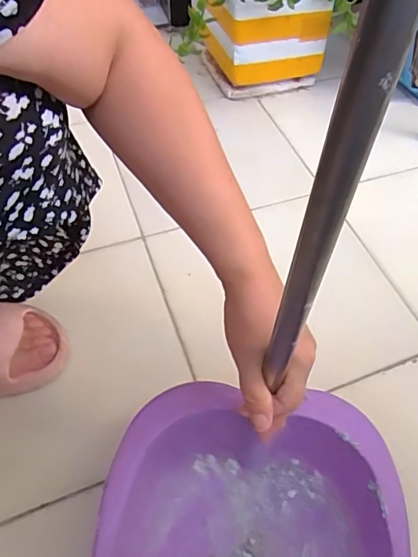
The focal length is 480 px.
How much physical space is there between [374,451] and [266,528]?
0.137m

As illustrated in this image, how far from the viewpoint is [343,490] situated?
50.7 centimetres

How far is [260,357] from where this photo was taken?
0.364 metres

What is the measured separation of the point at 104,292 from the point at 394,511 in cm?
41.3

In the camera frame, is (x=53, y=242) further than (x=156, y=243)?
No

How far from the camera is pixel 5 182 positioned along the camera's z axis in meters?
0.311

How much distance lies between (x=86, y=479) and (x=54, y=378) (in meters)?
0.119

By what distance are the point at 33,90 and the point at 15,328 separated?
0.329 m

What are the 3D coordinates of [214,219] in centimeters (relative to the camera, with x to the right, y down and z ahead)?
(0.5, -4.4, 34.9)

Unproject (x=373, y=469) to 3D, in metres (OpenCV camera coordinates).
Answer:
(0.146, 0.168, 0.432)

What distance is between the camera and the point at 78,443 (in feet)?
1.753

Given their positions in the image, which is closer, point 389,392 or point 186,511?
point 186,511

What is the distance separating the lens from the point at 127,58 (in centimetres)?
31.8

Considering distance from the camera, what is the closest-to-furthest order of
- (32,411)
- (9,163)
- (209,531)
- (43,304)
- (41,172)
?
(9,163)
(41,172)
(209,531)
(32,411)
(43,304)

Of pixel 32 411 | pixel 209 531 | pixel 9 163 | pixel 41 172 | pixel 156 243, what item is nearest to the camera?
pixel 9 163

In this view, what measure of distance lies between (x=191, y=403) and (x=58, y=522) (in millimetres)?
179

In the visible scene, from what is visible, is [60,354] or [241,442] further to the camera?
[60,354]

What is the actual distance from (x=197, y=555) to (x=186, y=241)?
0.375 metres

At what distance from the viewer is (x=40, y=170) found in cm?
33.4

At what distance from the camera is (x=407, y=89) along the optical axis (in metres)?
0.890

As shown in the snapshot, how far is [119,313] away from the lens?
2.060 ft

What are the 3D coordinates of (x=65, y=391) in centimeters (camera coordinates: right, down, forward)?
(-16.1, 12.5, 56.8)

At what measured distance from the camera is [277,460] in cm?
52.2
